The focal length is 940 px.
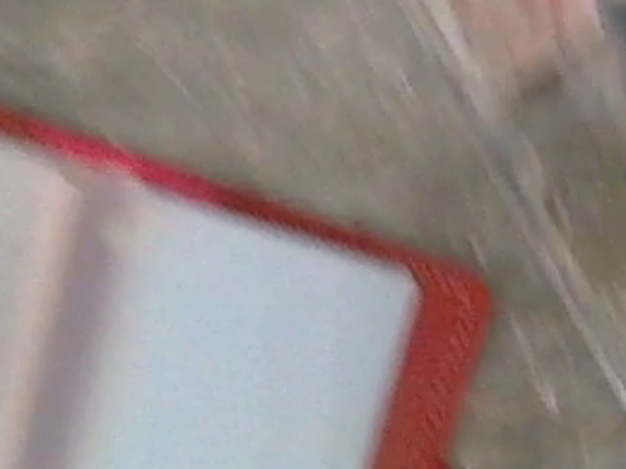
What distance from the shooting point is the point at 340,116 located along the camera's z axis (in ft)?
0.616

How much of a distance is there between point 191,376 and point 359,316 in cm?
4.0

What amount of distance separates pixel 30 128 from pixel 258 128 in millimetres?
52

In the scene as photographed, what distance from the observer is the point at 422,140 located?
18.4 cm

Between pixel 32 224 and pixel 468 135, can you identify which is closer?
pixel 468 135

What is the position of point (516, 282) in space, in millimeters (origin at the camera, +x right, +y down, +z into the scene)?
(40, 9, 184)

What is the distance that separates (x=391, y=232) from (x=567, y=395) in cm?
4.7

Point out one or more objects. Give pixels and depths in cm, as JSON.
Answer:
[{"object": "open card holder", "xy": [107, 364], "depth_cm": 21.0}]

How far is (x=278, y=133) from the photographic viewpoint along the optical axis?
0.629 ft

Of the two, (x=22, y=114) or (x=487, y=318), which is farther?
(x=22, y=114)

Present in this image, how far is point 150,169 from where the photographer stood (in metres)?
0.200

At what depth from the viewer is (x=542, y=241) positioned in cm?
18.1

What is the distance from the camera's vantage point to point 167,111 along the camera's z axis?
0.197 meters

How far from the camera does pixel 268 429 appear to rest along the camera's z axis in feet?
0.662

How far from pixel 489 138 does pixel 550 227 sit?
0.021 m

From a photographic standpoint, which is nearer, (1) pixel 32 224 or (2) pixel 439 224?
(2) pixel 439 224

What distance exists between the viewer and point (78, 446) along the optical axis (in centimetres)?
21.5

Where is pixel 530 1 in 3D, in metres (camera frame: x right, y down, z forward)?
(0.034, -0.036, 0.142)
